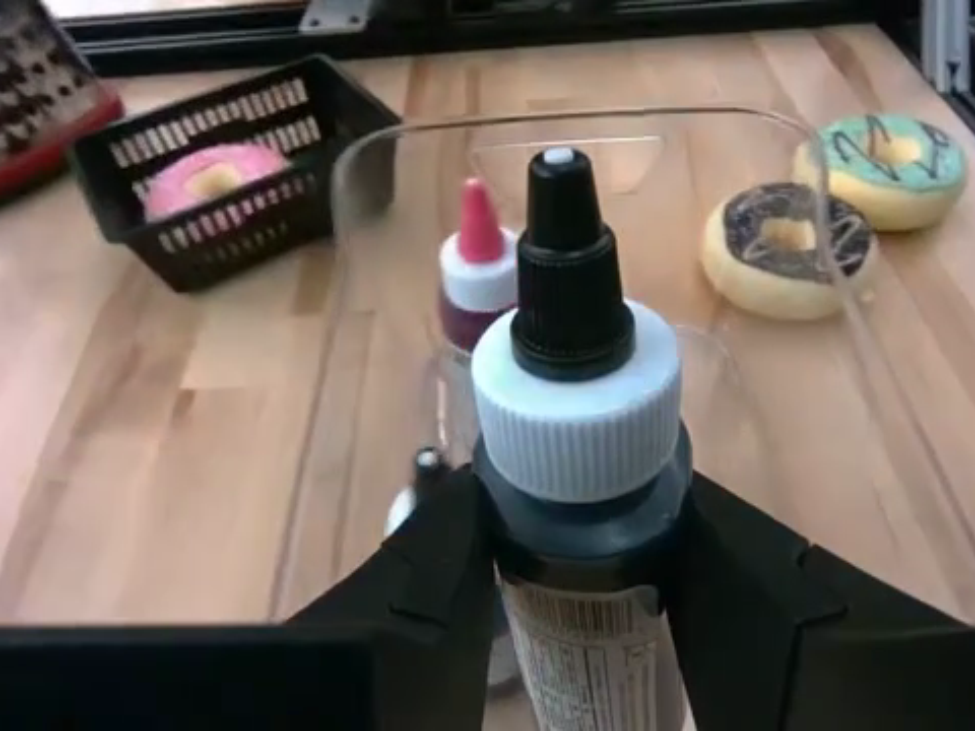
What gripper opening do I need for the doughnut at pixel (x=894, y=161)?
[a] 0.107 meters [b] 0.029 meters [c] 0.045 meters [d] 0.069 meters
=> d
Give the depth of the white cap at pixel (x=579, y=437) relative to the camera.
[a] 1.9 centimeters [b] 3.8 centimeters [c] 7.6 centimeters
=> c
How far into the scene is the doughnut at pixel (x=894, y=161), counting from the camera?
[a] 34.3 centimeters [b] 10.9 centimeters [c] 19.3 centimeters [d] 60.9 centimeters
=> a
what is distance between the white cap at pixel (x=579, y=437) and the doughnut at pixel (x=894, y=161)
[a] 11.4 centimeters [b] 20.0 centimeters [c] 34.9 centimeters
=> c
